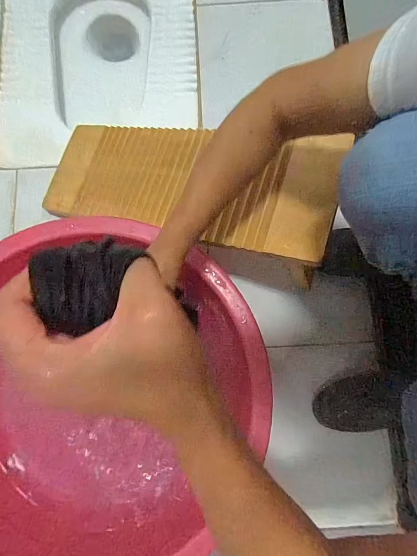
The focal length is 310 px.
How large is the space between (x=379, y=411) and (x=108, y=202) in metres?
0.618

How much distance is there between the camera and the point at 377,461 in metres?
0.544

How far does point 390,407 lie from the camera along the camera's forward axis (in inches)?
21.69

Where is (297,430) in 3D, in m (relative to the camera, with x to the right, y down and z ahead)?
(0.160, 0.274, 0.559)

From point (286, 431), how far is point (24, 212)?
0.708 meters

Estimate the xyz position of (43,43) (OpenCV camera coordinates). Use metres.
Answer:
(-0.386, -0.549, 0.730)

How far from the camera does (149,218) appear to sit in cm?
54.3

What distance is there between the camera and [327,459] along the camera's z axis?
0.552 meters

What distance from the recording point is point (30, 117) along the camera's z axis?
0.704 m

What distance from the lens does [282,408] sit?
0.572 metres

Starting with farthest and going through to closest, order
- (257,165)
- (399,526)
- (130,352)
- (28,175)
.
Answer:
(28,175) > (399,526) > (257,165) > (130,352)

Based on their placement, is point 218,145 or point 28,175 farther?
point 28,175

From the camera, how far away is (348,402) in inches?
22.32

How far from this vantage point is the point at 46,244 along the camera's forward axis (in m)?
0.489

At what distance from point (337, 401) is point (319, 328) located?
5.27 inches

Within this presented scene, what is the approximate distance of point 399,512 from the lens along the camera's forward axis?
0.544 m

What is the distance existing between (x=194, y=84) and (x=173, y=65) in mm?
70

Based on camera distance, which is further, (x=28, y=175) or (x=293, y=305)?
(x=28, y=175)

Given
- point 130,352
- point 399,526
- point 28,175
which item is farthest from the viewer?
point 28,175

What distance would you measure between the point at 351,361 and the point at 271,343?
151mm

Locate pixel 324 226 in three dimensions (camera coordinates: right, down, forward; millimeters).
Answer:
(158, -70, 424)

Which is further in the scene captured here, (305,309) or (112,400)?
(305,309)

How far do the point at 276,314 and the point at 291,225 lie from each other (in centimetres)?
23.0
